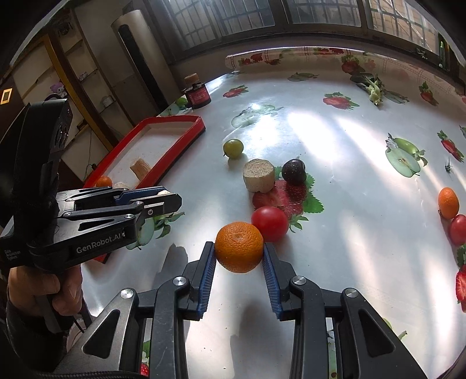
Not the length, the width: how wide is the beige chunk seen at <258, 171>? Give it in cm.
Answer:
I'd estimate 3.2 centimetres.
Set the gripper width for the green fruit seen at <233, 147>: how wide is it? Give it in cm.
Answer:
Somewhere near 2.7 centimetres.
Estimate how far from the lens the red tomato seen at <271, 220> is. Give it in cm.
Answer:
Depth: 14.5 centimetres.
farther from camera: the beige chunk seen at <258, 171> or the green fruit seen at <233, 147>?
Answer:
The green fruit sits farther back.
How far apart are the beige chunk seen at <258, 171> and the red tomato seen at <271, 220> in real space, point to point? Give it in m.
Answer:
Straight line: 0.056 metres.
